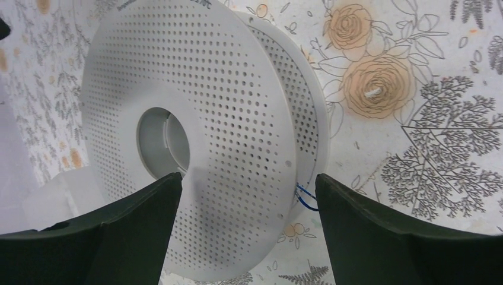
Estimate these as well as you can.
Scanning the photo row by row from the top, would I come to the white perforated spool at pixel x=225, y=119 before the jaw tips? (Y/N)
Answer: Y
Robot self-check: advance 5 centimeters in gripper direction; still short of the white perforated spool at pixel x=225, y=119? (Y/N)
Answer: N
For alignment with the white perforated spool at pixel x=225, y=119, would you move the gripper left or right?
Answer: left
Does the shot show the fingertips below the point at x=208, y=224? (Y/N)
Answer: N
